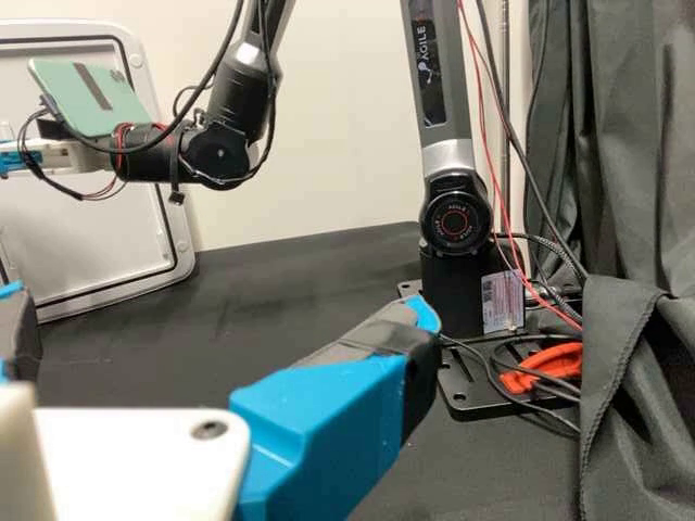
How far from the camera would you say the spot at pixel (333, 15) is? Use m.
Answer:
0.753
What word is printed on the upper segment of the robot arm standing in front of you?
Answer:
The word "AGILE" is printed on it.
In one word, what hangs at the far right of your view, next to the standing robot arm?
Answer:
Curtain
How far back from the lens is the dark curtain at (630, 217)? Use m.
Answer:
0.585
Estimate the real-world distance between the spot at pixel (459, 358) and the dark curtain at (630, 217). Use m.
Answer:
0.319
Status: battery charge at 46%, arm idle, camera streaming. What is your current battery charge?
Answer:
It is 46%.
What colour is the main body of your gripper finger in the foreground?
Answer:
The main body of the finger is blue.
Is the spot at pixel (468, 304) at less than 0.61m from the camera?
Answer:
yep
